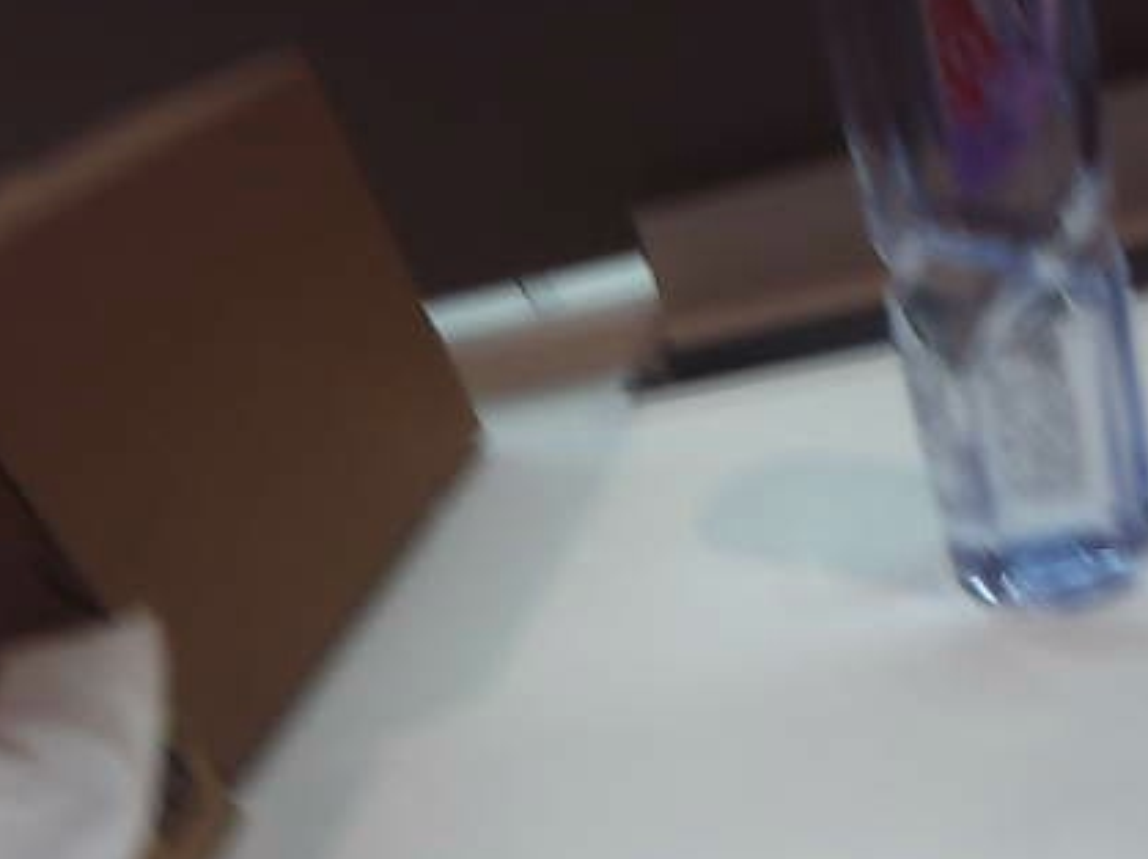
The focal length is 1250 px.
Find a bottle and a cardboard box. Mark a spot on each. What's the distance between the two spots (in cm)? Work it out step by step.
Bottle: pixel (959, 45), depth ≈ 28.0 cm
Cardboard box: pixel (160, 385), depth ≈ 40.3 cm
Difference across the image ≈ 23.7 cm
Depth difference = 40.3 − 28.0 = 12.3 cm
Straight-line distance = √(difference across the image² + depth difference²) = √(23.7² + 12.3²) = 26.7 cm
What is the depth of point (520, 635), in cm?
44.4
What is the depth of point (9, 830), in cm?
32.7
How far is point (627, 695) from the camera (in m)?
0.394
